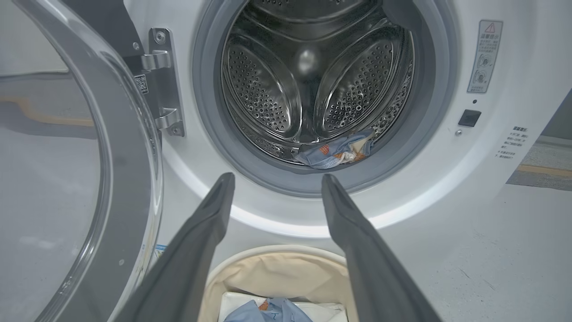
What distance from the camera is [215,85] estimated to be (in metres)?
0.286

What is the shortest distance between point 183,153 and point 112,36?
17.4cm

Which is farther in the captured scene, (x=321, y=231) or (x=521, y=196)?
(x=521, y=196)

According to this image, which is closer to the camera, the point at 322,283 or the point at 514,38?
the point at 514,38

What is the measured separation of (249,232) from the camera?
15.58 inches

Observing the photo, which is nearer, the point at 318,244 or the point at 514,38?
the point at 514,38

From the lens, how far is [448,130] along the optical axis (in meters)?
0.288

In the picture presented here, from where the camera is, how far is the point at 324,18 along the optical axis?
505 millimetres

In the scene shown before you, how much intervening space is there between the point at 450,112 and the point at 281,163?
0.258 meters

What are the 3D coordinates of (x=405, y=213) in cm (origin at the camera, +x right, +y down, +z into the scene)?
(19.3, 9.4, 35.5)

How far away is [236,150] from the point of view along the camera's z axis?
0.337m

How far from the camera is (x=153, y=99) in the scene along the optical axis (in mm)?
248

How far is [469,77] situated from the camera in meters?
0.249

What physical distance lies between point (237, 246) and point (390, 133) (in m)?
0.340

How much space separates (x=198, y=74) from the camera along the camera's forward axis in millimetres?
270

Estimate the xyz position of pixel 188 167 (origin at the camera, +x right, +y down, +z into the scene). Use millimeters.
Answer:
(-154, 17, 345)

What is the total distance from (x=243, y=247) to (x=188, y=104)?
0.918ft
